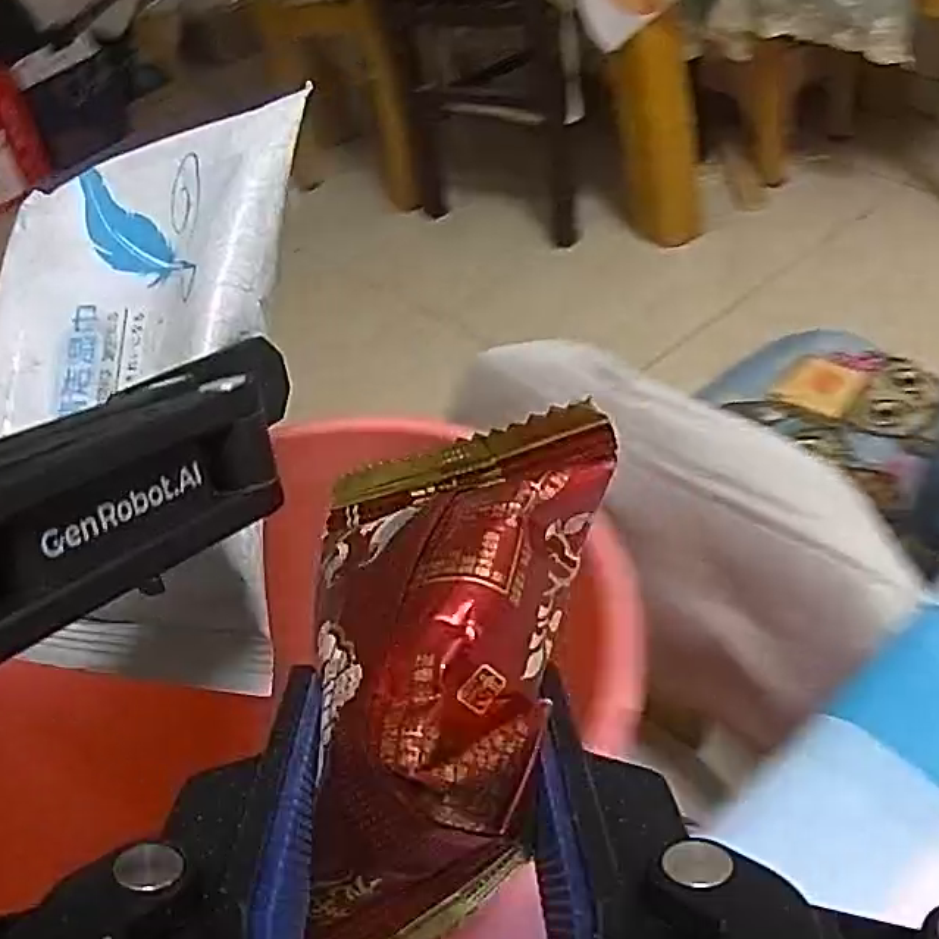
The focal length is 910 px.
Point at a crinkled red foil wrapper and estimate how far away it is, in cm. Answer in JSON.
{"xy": [451, 673], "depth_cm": 10.8}
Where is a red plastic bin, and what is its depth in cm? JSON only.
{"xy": [75, 786], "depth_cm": 28.2}
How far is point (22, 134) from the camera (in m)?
2.52
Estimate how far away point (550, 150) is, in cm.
137.9
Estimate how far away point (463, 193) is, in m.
1.71
